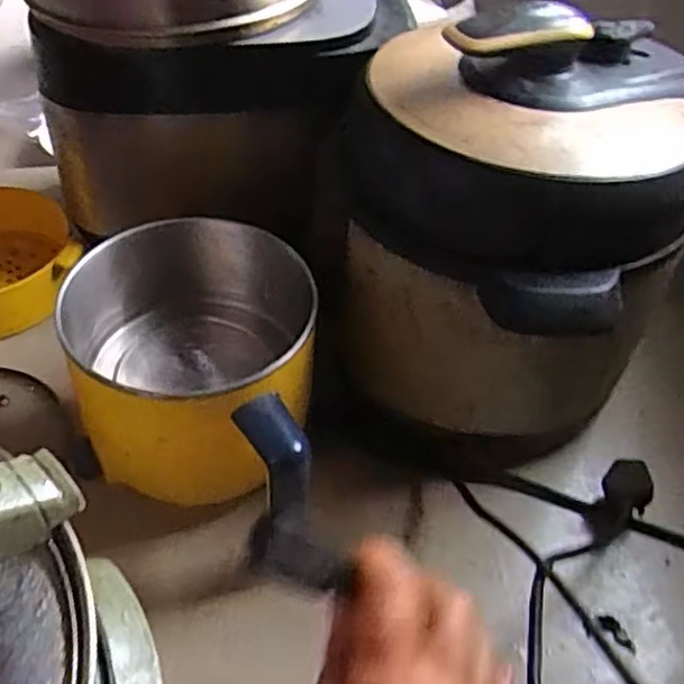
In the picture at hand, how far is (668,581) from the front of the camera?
539 mm

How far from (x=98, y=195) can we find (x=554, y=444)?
422mm

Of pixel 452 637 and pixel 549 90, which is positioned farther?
pixel 549 90

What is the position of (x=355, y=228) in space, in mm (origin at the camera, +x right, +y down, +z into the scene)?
(9, -77, 502)

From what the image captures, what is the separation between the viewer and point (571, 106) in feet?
1.521

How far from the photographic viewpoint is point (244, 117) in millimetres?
552

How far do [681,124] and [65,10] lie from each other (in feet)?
1.395

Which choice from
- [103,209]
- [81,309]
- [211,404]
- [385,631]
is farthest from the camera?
[103,209]

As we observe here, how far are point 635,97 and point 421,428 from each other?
27.0 centimetres

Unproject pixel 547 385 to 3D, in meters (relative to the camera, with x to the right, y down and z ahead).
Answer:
(0.140, 0.029, 0.520)

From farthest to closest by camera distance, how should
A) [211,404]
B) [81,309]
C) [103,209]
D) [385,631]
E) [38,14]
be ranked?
1. [103,209]
2. [38,14]
3. [81,309]
4. [211,404]
5. [385,631]

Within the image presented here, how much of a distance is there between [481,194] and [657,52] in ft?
0.673

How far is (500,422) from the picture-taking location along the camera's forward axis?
54.2 cm

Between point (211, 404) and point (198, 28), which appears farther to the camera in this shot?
point (198, 28)

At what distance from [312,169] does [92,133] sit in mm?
182

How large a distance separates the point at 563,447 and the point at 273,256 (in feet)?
0.869

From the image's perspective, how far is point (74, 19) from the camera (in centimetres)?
51.9

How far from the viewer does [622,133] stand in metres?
0.451

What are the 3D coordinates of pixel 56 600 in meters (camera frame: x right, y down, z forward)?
(-0.110, 0.099, 0.283)

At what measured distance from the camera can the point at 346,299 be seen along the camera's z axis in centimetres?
53.9

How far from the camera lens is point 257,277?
57.1 centimetres

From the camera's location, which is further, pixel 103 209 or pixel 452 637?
pixel 103 209

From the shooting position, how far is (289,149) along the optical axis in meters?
0.560
